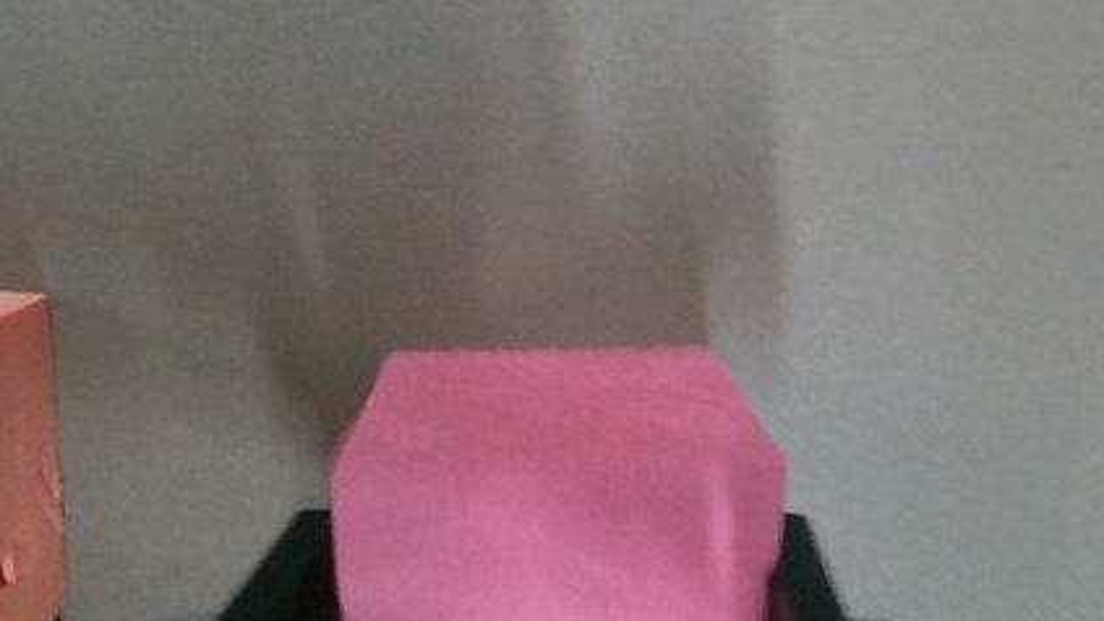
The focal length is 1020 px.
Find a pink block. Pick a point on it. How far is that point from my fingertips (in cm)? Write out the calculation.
Where the fingertips would meet: at (550, 602), depth ≈ 16.4 cm
Pink block: at (557, 520), depth ≈ 13.4 cm
Forward = object depth - fingertip depth = 13.4 - 16.4 = -3.0 cm
Right of the fingertips ≈ 0.3 cm
Down from the fingertips ≈ -2.2 cm
Distance = sqrt(forward^2 + right^2 + down^2) = sqrt((-3.0)^2 + 0.3^2 + (-2.2)^2) = 3.7 cm
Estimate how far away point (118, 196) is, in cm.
17.3
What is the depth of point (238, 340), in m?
0.179
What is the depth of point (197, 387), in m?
0.180
